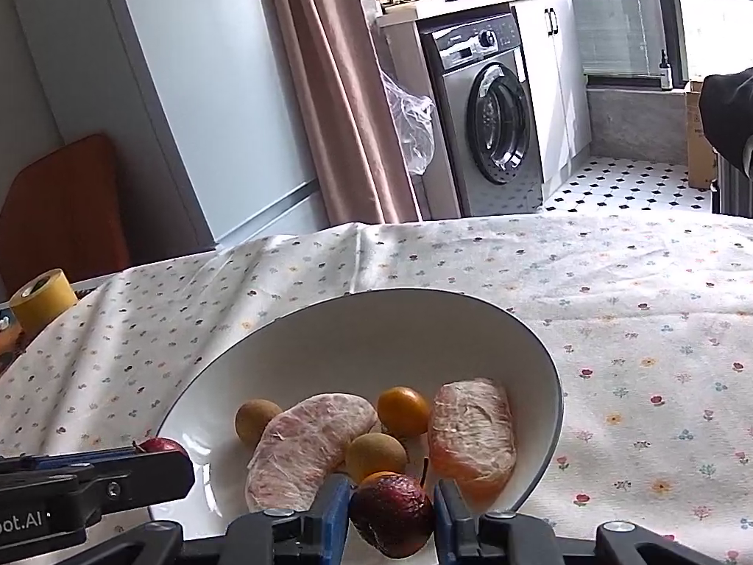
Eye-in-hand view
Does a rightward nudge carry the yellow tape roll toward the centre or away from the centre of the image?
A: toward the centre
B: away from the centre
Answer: A
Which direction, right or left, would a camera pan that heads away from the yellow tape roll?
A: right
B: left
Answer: A
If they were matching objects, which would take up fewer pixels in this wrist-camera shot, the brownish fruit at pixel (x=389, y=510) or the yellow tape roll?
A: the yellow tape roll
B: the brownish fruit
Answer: A
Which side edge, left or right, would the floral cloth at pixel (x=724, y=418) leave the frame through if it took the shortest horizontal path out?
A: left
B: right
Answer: B
